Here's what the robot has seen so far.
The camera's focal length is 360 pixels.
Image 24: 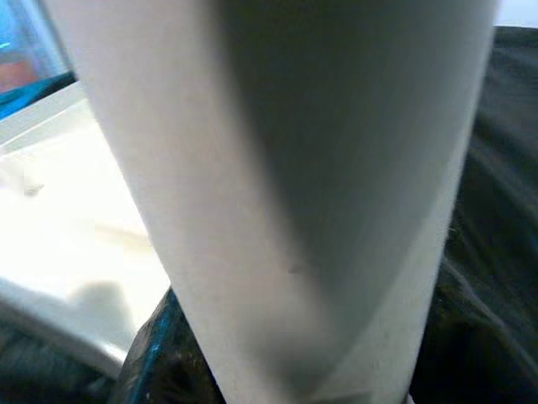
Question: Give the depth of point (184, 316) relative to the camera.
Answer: 0.062 m

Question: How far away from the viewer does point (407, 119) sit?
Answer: 0.047 m

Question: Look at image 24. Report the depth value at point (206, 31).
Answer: 0.042 m

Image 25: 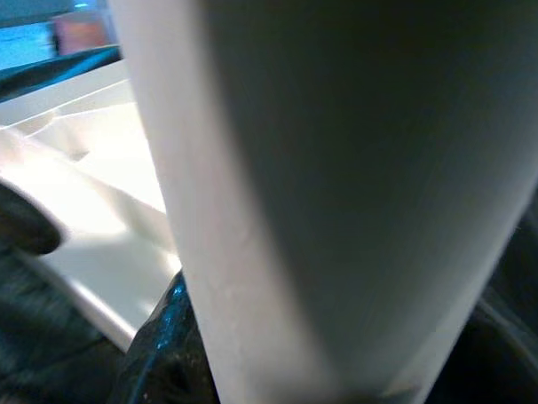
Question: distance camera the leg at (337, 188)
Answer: 0.050 m

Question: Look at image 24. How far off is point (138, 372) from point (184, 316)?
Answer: 0.011 m

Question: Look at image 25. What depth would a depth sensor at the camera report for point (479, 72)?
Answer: 0.048 m

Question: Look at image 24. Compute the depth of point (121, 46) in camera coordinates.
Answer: 0.044 m

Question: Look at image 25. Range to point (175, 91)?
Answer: 0.053 m

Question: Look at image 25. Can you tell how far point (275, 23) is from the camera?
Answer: 0.044 m

